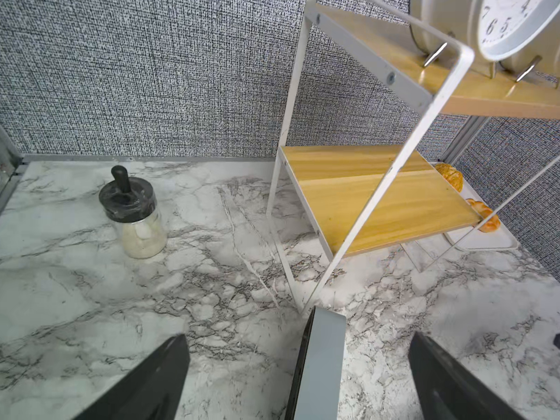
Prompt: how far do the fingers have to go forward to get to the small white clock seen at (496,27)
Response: I'd say 155 millimetres.

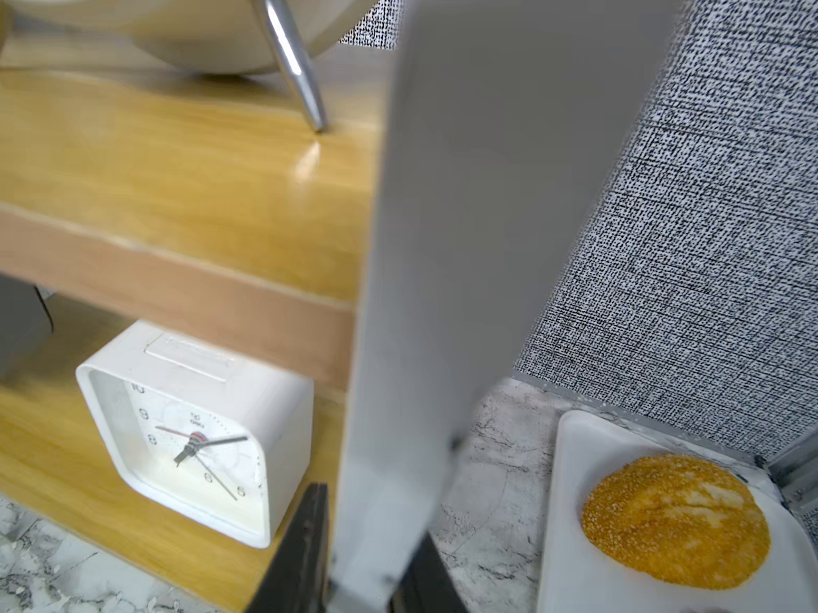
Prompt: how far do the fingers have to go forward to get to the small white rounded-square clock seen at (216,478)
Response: I'd say 52 millimetres.

